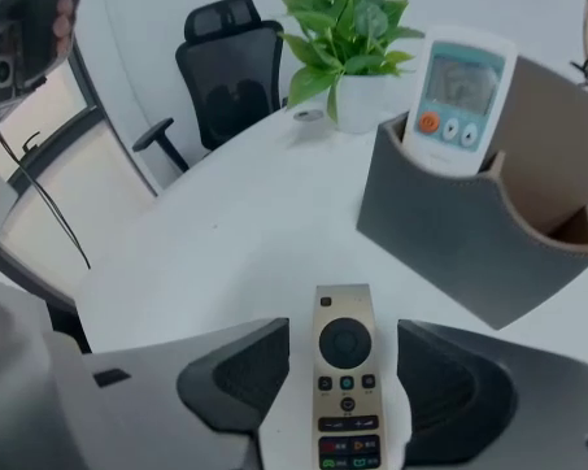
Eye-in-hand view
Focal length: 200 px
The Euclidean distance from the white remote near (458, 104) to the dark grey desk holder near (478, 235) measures 0.086 m.
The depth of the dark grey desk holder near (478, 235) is 0.090 m.
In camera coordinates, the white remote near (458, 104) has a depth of 0.078 m.
